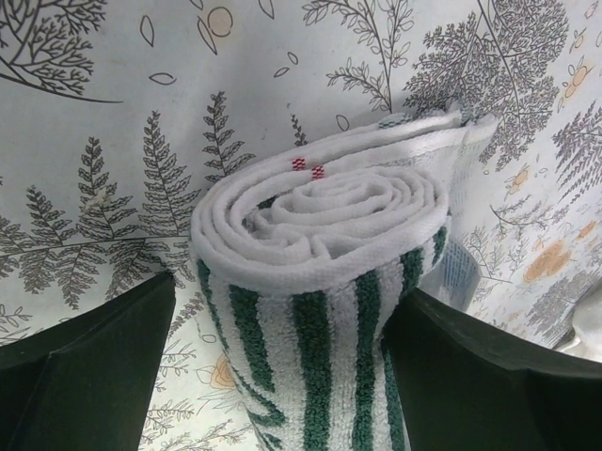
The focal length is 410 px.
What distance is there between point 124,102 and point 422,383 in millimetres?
107

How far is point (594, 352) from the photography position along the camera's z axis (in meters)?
0.590

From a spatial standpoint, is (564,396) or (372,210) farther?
(372,210)

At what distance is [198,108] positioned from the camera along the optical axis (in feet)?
0.384

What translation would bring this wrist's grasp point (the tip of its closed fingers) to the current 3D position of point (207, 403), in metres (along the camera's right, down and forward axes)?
(-0.040, 0.073, 0.061)

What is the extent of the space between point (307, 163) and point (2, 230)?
0.094m

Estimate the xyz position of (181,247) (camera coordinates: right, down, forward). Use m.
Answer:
(-0.043, 0.008, 0.142)

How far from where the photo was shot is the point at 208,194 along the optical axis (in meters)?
0.131

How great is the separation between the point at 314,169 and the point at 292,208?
0.059ft

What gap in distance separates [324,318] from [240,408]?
150mm

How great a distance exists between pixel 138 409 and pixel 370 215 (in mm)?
88

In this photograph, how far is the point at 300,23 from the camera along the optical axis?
0.390ft

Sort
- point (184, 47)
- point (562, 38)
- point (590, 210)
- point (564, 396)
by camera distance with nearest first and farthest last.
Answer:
point (564, 396) < point (184, 47) < point (562, 38) < point (590, 210)

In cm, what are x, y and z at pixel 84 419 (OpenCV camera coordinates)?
(-4.5, 4.0, 8.1)

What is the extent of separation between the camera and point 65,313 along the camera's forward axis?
132mm

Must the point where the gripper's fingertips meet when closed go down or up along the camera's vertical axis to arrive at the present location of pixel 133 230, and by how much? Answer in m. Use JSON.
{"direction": "up", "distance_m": 0.019}

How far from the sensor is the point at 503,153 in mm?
223

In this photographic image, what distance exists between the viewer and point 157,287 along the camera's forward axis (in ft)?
0.424

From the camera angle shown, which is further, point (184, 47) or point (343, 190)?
point (343, 190)

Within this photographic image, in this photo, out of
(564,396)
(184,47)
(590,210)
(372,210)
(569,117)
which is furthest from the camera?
(590,210)

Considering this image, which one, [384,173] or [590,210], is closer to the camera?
[384,173]

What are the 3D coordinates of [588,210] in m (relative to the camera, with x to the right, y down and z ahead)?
(0.242, -0.012, 0.350)

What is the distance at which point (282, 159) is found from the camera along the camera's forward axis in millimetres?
140

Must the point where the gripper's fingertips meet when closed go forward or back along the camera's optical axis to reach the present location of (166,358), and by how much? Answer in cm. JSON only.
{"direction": "forward", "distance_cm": 2.3}

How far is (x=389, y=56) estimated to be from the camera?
0.472 ft

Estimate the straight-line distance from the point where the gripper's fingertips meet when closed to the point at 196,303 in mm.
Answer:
37

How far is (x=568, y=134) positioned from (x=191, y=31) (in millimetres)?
239
